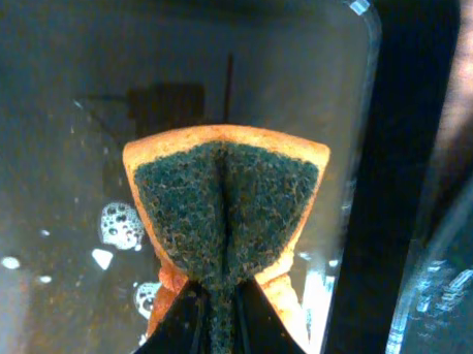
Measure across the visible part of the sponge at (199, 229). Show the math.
True span ≈ 4.3 cm
Edges: (140, 213), (292, 255)
Span in the image = √((292 − 140)² + (255 − 213)²) = 158 px
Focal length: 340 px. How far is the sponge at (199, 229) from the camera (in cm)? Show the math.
Depth = focal length × true span ÷ span in the image = 340 × 4.3 ÷ 158 = 9.3 cm
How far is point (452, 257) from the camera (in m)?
0.171
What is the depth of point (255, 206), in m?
0.088
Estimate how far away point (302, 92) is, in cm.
14.3
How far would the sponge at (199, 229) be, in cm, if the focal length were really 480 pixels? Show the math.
Depth = focal length × true span ÷ span in the image = 480 × 4.3 ÷ 158 = 13.1 cm
